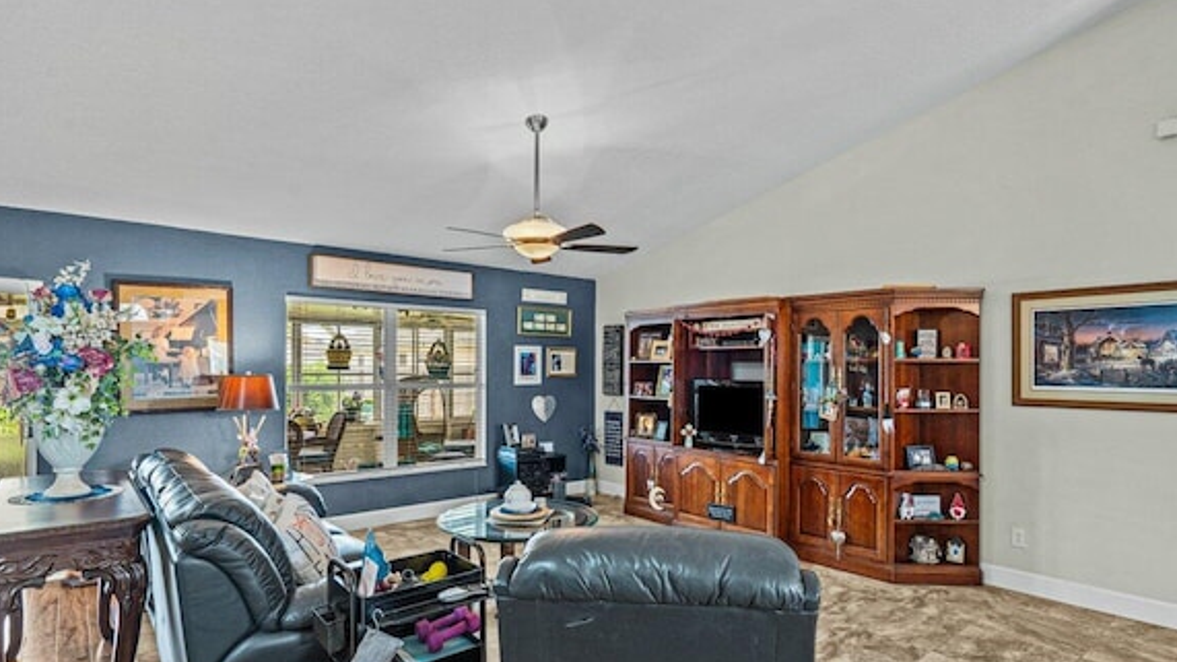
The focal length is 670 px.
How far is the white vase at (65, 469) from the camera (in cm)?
253.5
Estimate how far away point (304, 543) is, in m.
2.646
